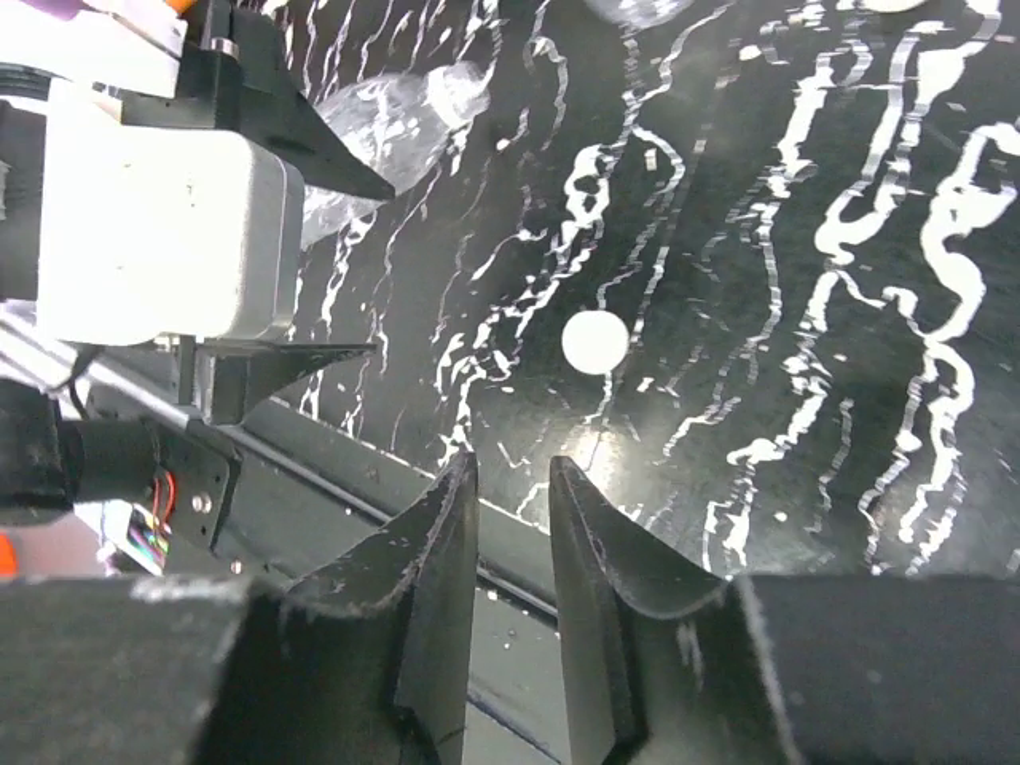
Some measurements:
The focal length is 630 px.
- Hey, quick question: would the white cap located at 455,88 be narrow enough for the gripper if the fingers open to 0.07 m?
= yes
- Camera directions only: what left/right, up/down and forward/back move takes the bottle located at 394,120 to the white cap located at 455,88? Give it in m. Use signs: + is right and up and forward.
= [0.037, 0.018, -0.003]
